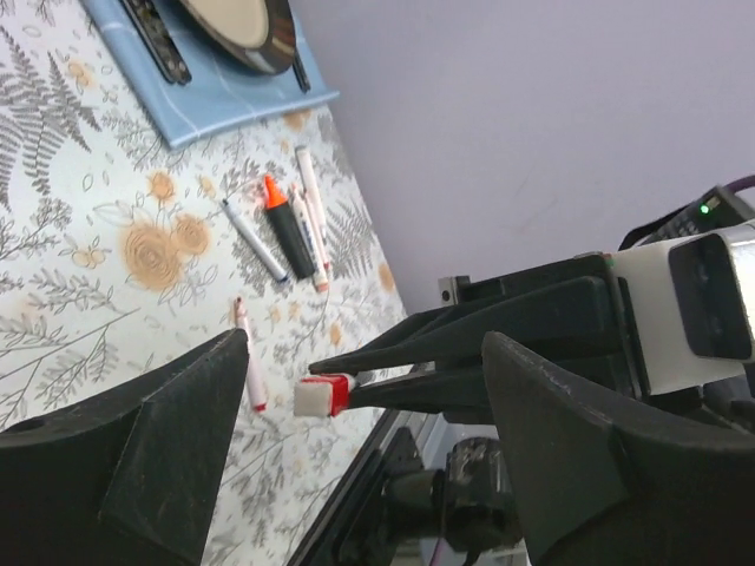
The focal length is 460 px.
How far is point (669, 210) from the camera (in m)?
0.545
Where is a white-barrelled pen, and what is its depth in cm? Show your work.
Pixel: (266, 256)
Edge pixels: (222, 200), (285, 281)
Apparent size = √((285 − 222)² + (281 − 200)²) = 103 px
Actual size ≈ 8.7 cm
Distance = focal length × actual size ÷ apparent size = 460 × 8.7 ÷ 103 = 38.9 cm
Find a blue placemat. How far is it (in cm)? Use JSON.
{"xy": [227, 97], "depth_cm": 40.0}
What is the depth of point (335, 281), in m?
0.501
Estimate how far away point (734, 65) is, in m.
0.488
